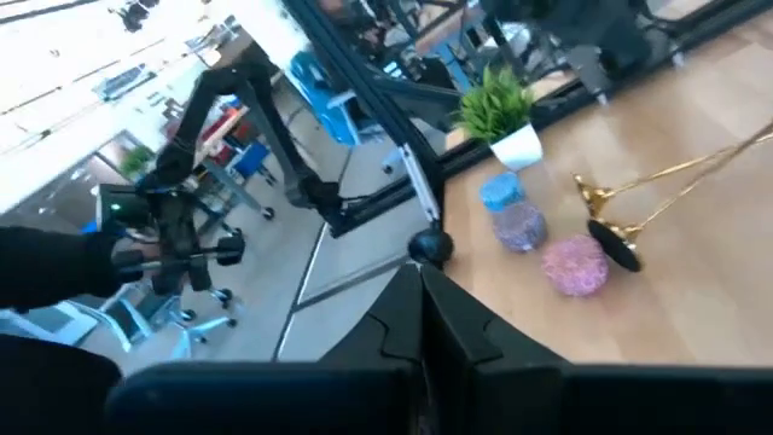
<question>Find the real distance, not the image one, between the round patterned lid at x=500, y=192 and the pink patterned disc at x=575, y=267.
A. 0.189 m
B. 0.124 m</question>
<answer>A</answer>
